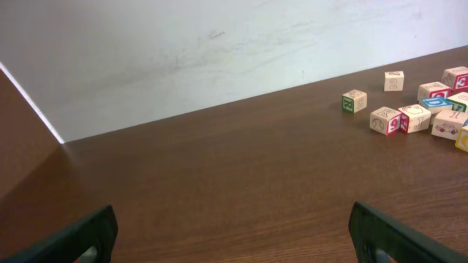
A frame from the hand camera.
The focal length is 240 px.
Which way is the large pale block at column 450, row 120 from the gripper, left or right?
Hmm, right.
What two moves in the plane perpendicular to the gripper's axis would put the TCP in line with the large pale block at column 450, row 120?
Go 285 millimetres right and 50 millimetres down.
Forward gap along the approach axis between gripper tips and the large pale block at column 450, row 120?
Approximately 214 millimetres.
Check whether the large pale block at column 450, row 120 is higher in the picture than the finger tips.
Yes.
